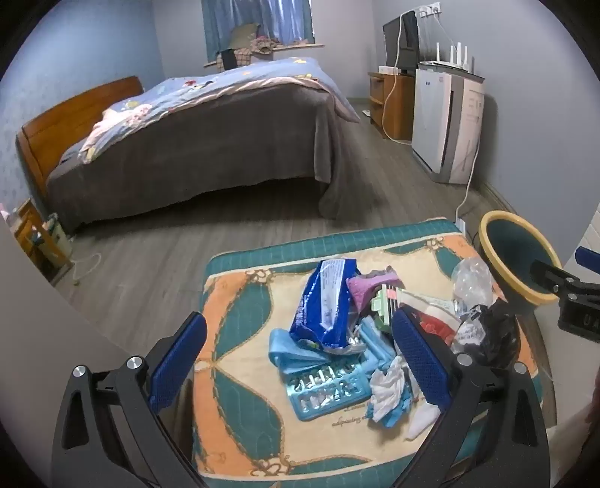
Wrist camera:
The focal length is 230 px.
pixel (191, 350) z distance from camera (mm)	88
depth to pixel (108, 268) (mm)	783
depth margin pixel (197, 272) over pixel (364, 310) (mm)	432
